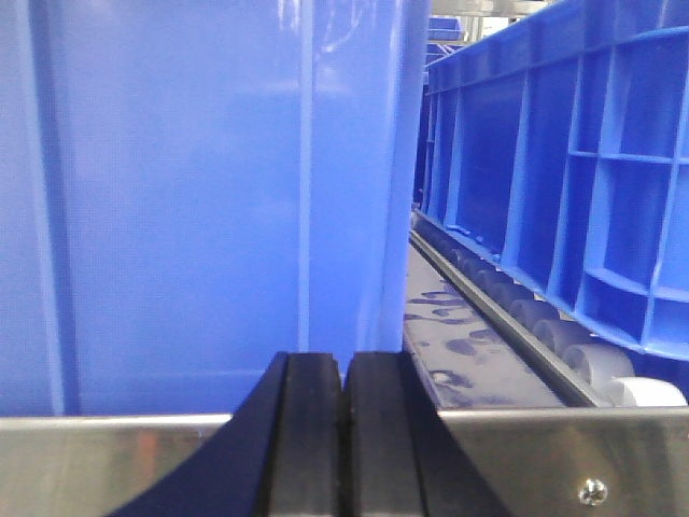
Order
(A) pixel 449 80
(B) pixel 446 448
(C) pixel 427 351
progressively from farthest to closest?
(A) pixel 449 80 → (C) pixel 427 351 → (B) pixel 446 448

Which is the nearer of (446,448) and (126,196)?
(446,448)

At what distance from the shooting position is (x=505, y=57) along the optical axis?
13.56 inches

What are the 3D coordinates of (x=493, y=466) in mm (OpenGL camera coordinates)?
(60, -86, -198)

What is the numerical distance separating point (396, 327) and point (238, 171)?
8.6cm

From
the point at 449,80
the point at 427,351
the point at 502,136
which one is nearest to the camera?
the point at 427,351

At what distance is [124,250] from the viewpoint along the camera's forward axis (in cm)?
18.3

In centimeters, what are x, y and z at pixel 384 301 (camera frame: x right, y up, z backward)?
(2.1, -2.5, -20.3)

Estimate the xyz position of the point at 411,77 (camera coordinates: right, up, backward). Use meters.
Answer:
(0.028, 0.054, -0.183)

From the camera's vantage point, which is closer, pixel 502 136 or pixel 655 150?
pixel 655 150

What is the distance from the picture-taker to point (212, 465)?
0.073 m

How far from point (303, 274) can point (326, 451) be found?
0.381 ft

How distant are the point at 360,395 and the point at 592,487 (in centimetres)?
16.3

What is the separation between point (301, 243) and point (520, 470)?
113 millimetres

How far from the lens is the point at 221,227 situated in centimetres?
18.2

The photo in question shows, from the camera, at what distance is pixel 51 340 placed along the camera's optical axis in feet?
0.617

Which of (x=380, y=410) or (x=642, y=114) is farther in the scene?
(x=642, y=114)

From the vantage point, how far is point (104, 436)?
0.186 meters

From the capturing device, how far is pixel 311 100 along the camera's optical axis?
17.6cm

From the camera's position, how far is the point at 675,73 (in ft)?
0.681

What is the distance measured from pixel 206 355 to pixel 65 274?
0.057 meters

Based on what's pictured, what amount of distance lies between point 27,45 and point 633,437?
9.67 inches

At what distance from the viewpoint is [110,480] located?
0.192 metres
